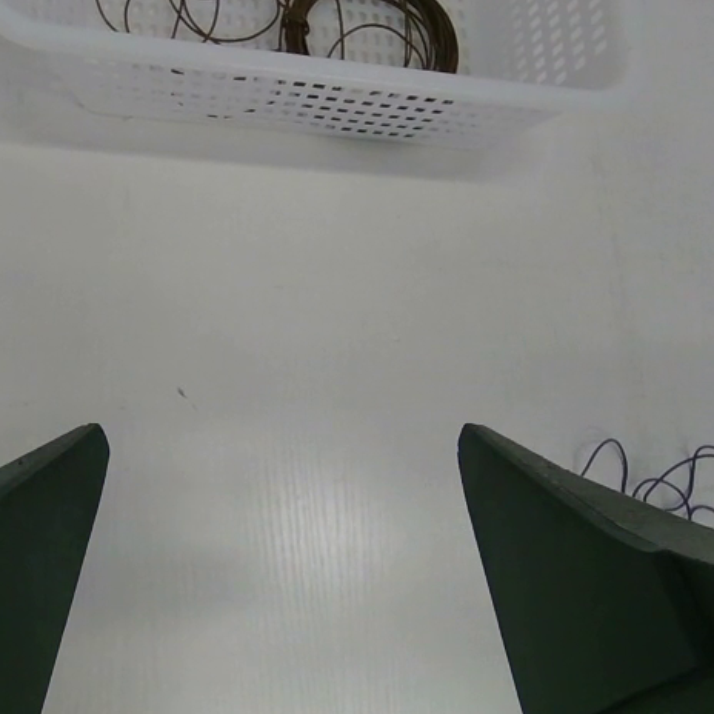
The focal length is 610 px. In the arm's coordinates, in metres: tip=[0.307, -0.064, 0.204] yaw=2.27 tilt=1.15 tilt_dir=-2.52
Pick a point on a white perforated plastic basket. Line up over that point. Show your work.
White perforated plastic basket: pixel (545, 53)
Spot straight below the gripper: (225, 489)
Offset right in the picture ~ 0.193 m
Offset up in the picture ~ 0.270 m
Picture right, in the arm's axes = (cos(yaw), sin(yaw)) = (cos(2.27), sin(2.27)) = (-0.644, 0.765)
Picture up, in the arm's axes = (-sin(yaw), cos(yaw)) = (-0.765, -0.644)
Move = offset right * picture right + offset up * picture up = 0.193 * (-0.644, 0.765) + 0.270 * (-0.765, -0.644) = (-0.331, -0.026) m
New position = tip + move = (0.307, -0.064) + (-0.331, -0.026) = (-0.024, -0.090) m
Length of the move = sqrt((-0.331)**2 + (-0.026)**2) = 0.332 m
Lined up to begin with (within 0.02 m)? 0.332 >= 0.02, so no
